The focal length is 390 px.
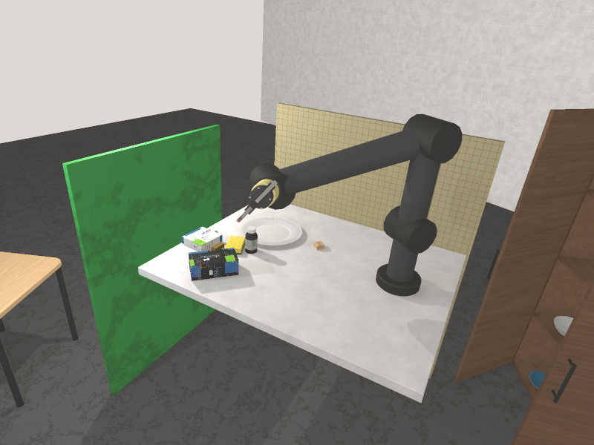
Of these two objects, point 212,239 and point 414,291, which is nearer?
point 414,291

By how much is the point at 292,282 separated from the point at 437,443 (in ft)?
3.215

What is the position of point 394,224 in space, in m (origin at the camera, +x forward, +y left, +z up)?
(1.144, -0.288, -0.005)

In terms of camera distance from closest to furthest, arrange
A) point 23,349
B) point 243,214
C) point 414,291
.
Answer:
point 243,214 → point 414,291 → point 23,349

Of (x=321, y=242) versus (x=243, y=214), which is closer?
(x=243, y=214)

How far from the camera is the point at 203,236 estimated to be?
54.47 inches

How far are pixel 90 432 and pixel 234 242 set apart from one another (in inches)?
37.71

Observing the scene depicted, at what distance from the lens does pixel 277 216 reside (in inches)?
62.67

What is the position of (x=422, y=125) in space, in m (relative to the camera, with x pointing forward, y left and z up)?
(1.008, -0.325, 0.252)

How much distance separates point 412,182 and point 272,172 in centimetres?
39.3

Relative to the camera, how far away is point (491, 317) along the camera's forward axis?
1.713 metres

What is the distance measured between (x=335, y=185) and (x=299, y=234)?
14.50 inches

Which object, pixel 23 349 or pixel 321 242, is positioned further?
pixel 23 349

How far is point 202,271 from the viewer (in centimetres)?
118.3

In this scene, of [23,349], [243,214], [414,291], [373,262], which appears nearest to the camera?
[243,214]

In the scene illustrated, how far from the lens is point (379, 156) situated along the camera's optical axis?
1039 millimetres

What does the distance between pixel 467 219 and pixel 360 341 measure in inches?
30.33

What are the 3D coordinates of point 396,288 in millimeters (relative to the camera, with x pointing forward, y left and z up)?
(1180, -303, -202)

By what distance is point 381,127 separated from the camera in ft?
5.027

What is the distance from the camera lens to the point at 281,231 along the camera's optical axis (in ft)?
4.950

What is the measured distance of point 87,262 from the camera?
53.68 inches

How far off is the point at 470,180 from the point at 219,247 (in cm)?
95.1

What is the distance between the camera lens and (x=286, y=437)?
1549 mm
